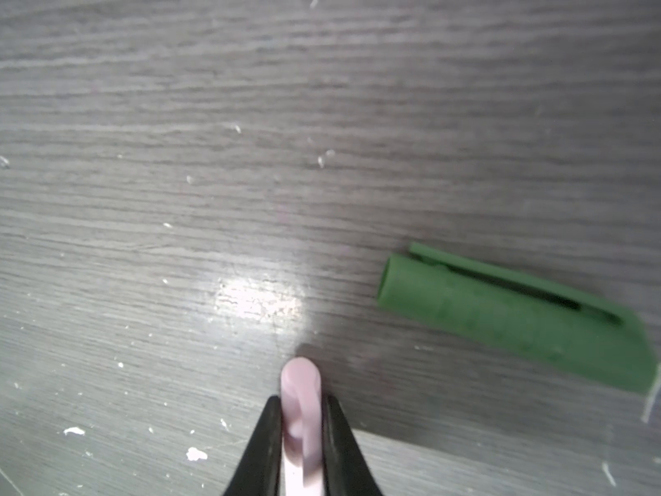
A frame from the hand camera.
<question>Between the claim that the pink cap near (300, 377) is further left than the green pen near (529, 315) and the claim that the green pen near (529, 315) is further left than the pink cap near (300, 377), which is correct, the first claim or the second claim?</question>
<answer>The first claim</answer>
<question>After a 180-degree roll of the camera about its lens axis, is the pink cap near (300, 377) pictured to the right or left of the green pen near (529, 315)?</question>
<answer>Right</answer>
